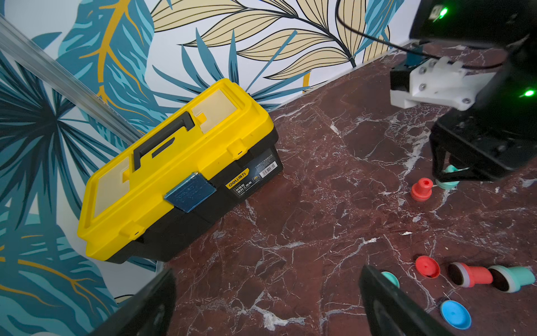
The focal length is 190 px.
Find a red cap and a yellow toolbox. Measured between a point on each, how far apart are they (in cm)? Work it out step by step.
Red cap: at (420, 193), depth: about 29.8 cm
Yellow toolbox: at (166, 188), depth: about 29.9 cm
Offset in the image plane: about 40.2 cm
Depth offset = 29.9 - 29.8 = 0.1 cm
Distance = sqrt(offset in the image plane^2 + depth offset^2) = sqrt(40.2^2 + 0.1^2) = 40.2 cm
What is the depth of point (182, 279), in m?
0.386
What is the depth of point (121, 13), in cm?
37.7
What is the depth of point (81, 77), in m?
0.432
